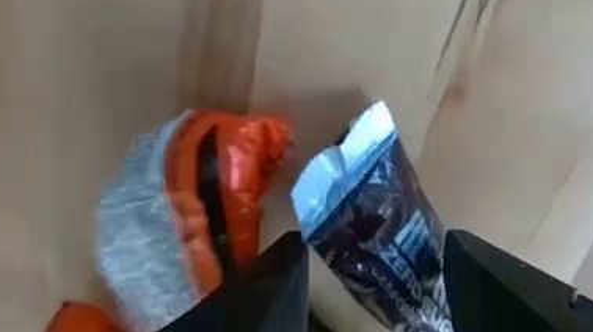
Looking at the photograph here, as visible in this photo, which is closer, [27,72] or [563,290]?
[563,290]

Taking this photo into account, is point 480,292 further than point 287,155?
No

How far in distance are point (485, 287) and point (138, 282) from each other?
2.60 inches

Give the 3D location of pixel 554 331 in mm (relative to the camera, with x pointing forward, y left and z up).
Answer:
(62, -33, -21)

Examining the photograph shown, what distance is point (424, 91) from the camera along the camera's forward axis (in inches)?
4.07

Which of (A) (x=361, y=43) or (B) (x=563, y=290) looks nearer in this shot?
(B) (x=563, y=290)

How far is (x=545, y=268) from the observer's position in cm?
12.5

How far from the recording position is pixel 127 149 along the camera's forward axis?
0.111 metres

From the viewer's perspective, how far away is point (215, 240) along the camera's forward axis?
9.7 cm

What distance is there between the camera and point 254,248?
0.328 feet

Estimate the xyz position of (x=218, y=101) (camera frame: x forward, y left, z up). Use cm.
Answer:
(10.6, 1.6, 1.3)

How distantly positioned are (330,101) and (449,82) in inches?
0.97

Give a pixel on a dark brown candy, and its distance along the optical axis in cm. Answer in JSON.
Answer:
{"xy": [375, 230], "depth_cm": 10.1}

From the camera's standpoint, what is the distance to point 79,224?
12.1 centimetres

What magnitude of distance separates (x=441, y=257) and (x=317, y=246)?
29 mm

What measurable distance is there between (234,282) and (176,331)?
0.62 inches

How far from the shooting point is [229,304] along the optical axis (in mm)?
72

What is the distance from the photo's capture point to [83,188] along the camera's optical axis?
0.382 ft

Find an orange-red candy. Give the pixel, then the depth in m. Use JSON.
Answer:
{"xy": [189, 202], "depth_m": 0.095}
